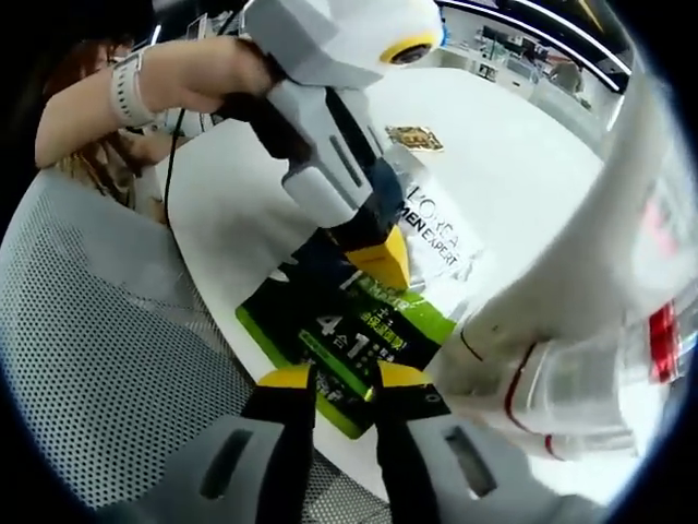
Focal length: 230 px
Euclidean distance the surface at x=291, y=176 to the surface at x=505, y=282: 173 mm.
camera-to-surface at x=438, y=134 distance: 264 mm.
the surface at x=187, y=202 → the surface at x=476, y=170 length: 333 mm.
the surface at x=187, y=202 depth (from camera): 204 mm.
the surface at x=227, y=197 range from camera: 204 mm.
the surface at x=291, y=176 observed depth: 85 mm.
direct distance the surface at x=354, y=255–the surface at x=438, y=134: 255 mm.
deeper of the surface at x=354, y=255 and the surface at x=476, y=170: The surface at x=476, y=170.
